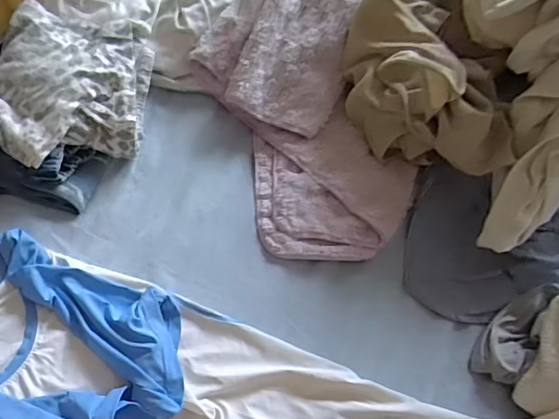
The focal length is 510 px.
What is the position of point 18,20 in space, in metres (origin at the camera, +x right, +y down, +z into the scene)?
(-0.293, -0.211, 0.570)

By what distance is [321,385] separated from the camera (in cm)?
55.2

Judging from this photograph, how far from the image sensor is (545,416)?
0.584 metres

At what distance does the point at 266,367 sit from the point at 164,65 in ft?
1.312

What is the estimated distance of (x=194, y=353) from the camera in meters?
0.537

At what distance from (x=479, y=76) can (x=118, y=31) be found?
1.356 feet

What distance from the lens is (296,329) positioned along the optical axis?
60.1 cm

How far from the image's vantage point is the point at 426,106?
651mm

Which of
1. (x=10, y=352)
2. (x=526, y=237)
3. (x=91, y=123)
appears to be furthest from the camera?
(x=526, y=237)

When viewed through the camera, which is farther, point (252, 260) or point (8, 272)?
point (252, 260)

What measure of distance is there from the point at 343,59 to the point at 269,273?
27.8 cm

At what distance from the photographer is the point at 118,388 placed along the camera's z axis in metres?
0.472

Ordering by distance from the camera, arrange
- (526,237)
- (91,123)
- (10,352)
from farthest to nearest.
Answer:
(526,237), (91,123), (10,352)

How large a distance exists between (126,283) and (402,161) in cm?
37.1

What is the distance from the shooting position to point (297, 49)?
2.292ft

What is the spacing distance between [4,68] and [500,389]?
65.4cm

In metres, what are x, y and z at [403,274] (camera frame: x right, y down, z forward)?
(0.139, 0.082, 0.653)

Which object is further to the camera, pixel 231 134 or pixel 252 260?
pixel 231 134

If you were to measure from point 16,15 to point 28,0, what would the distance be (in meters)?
0.032

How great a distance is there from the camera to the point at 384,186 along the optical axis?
2.264 ft

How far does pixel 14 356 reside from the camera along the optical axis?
0.473m

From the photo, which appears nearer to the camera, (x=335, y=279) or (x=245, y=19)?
(x=335, y=279)

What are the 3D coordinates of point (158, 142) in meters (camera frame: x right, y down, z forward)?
(-0.156, -0.084, 0.661)
